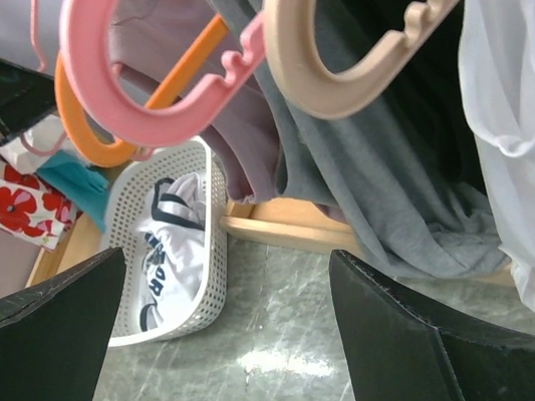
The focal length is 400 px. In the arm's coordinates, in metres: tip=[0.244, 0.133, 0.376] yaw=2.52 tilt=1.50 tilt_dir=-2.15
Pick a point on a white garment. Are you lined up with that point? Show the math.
White garment: at (512, 91)
Where the gripper would land if it went straight down: (428, 399)
Offset right in the image ≈ 0.126 m
Offset up in the image ≈ 0.105 m
Image right, in the arm's axes = (cos(yaw), sin(yaw)) = (cos(2.52), sin(2.52)) = (-0.813, 0.582)
Image up, in the arm's axes = (-sin(yaw), cos(yaw)) = (-0.582, -0.813)
Move = offset right * image right + offset up * image up = 0.126 * (-0.813, 0.582) + 0.105 * (-0.582, -0.813) = (-0.164, -0.012) m
Target = tip + move = (0.244, 0.133) + (-0.164, -0.012) = (0.080, 0.121) m
Distance to move = sqrt((-0.164)^2 + (-0.012)^2) = 0.164 m
Lined up (within 0.02 m)? 0.164 >= 0.02, so no
